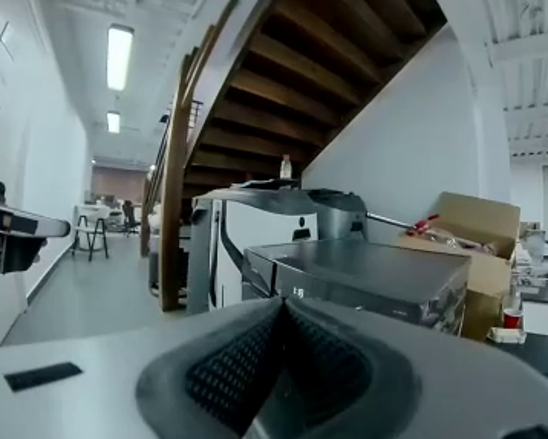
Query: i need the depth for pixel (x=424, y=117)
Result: It's 1.44 m away.
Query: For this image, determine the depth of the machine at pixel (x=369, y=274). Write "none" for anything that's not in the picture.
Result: 0.53 m, roughly.
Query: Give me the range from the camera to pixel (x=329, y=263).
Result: 0.64 m from the camera.
